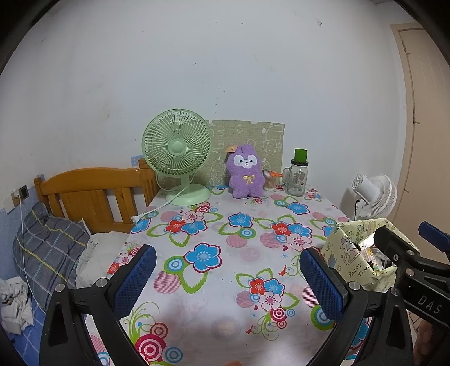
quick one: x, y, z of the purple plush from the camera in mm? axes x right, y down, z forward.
(76, -62, 631)

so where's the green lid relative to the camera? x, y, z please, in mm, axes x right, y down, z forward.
(283, -162, 609)

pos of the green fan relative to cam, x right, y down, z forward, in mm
(-141, -168, 461)

